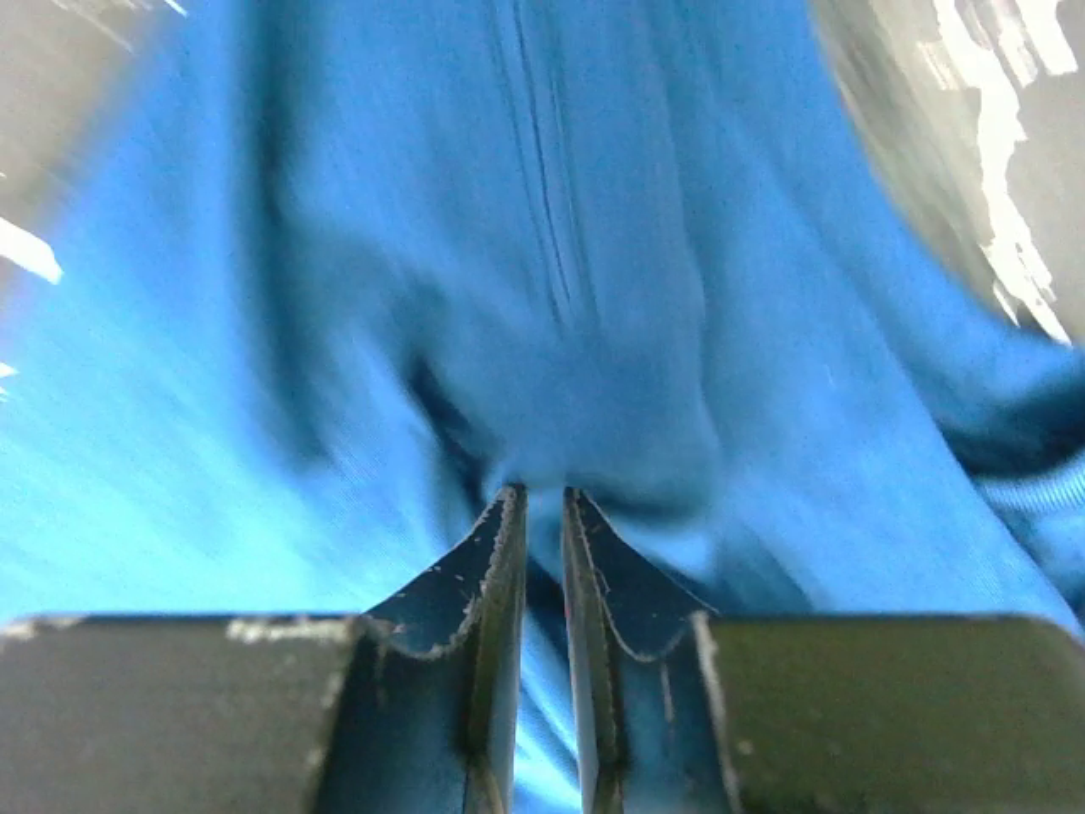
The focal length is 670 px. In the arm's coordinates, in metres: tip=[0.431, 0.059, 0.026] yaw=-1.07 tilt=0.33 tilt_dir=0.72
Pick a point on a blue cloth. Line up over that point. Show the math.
Blue cloth: at (400, 258)
Where the gripper would land: (545, 469)
Gap right in the image ≈ -0.031 m
Gap up in the image ≈ 0.050 m
Image right, in the arm's axes = (cos(yaw), sin(yaw)) = (cos(-1.07), sin(-1.07)) = (0.480, -0.877)
Image up, in the arm's axes = (-sin(yaw), cos(yaw)) = (0.877, 0.480)
Move = gap right * image right + gap up * image up = -0.031 * (0.480, -0.877) + 0.050 * (0.877, 0.480) = (0.029, 0.051) m
Goal = tip + move = (0.431, 0.059) + (0.029, 0.051) = (0.460, 0.110) m
Distance to move = sqrt(0.029^2 + 0.051^2) = 0.059 m
Lined up before moving (within 0.02 m)? 0.059 >= 0.02, so no
